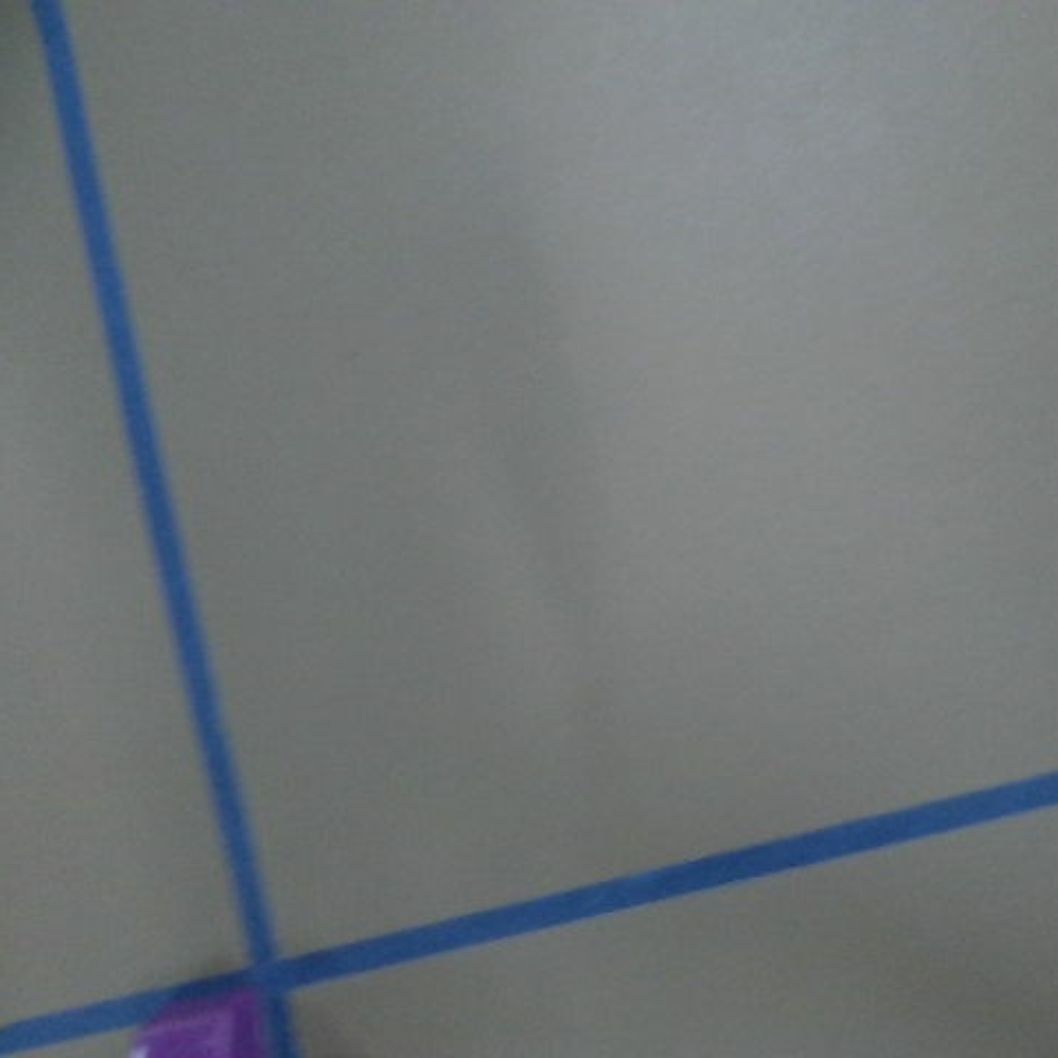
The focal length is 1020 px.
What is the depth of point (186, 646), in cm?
33.4
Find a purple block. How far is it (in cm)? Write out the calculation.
Location: (221, 1026)
Endpoints: (148, 1023), (258, 1023)
Size in pixels = 258 - 148 = 110 px
Actual size ≈ 3.6 cm
Depth = focal length · actual size / size in pixels = 1020 · 3.6 / 110 = 33.4 cm
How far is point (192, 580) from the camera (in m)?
0.335
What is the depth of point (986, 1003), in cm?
30.9
